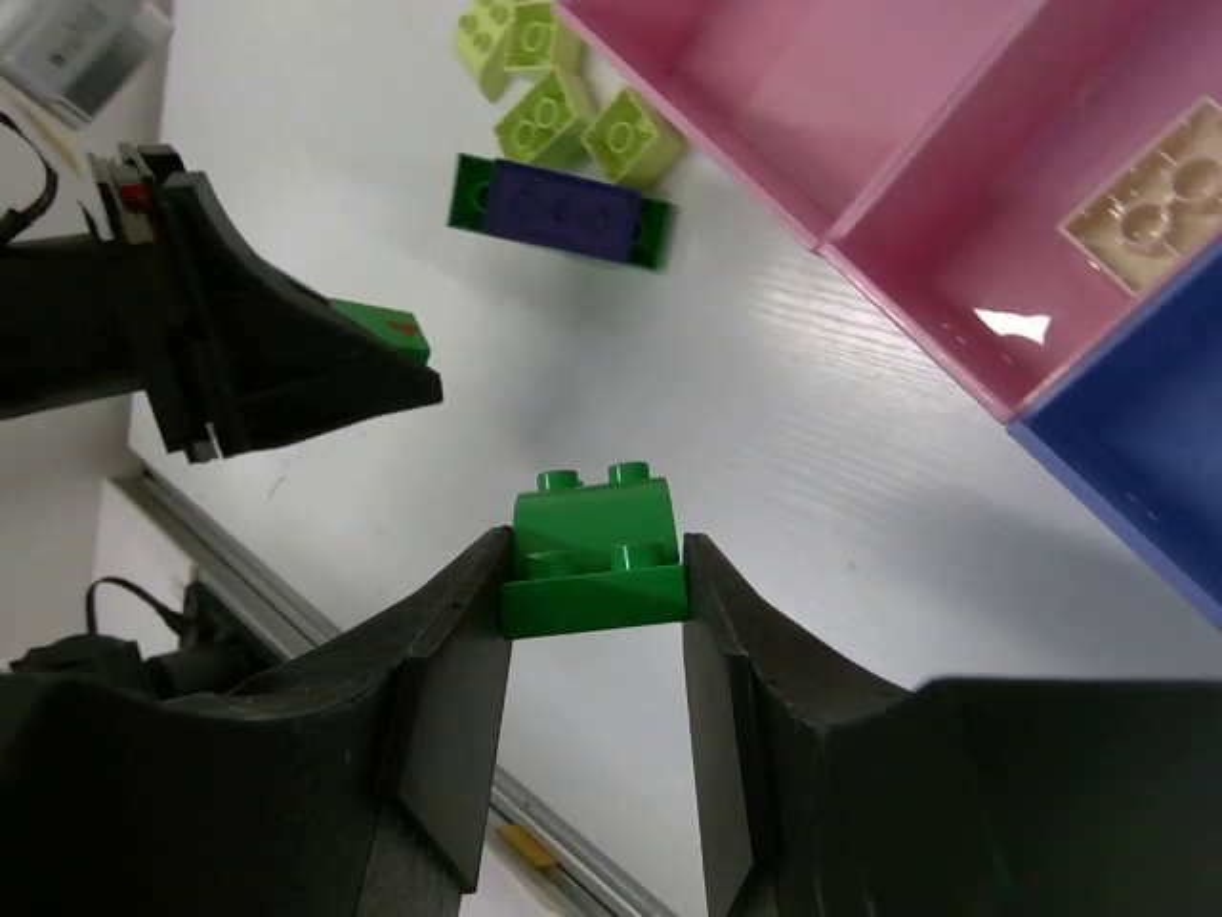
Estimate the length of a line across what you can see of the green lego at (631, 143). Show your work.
Physical span ≈ 3.9 cm
Edges: (601, 115), (664, 174)
Span in pixels = √((664 - 601)² + (174 - 115)²) = 86 px
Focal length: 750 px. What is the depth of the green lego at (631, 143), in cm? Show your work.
Depth = focal length × physical span / span in pixels = 750 × 3.9 / 86 = 34.0 cm
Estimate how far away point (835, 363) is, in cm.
29.8
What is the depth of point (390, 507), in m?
0.47
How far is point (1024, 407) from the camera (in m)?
0.20
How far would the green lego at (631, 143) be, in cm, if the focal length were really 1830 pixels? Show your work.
Depth = focal length × physical span / span in pixels = 1830 × 3.9 / 86 = 83.0 cm
